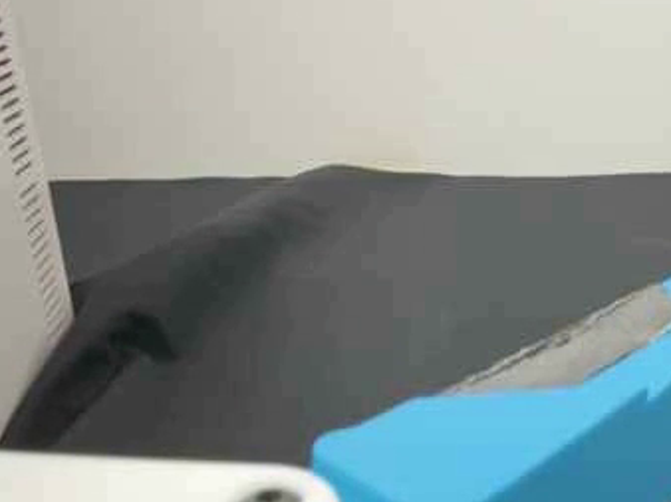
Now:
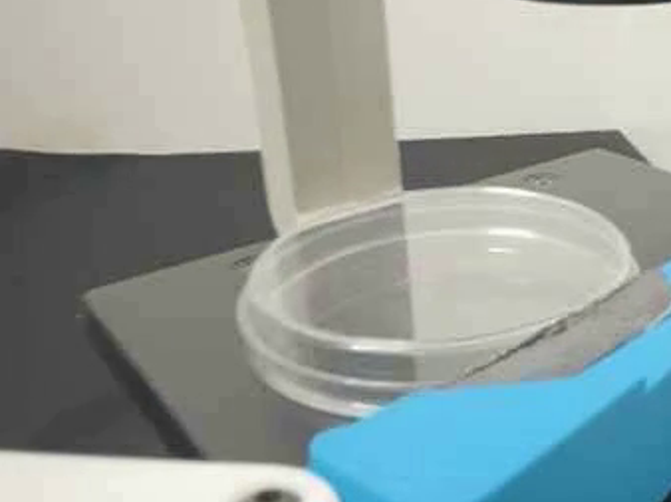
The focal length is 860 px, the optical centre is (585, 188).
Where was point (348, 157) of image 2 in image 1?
out of view
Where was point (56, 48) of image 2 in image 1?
[392, 82]
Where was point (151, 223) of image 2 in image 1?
[477, 240]
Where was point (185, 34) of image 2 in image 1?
[497, 74]
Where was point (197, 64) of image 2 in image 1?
[504, 101]
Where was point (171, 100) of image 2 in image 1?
[479, 131]
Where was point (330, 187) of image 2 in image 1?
out of view
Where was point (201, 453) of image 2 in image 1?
out of view
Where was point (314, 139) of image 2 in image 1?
out of view
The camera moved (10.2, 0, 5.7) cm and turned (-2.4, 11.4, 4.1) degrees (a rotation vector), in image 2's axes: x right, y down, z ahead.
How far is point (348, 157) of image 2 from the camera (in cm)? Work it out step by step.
In image 1: out of view, so can't triangulate
Depth by eye ≈ 28.6 cm
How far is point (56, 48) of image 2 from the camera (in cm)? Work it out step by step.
In image 1: (392, 82)
Lens distortion: too large to triangulate
Depth by eye ≈ 87.3 cm
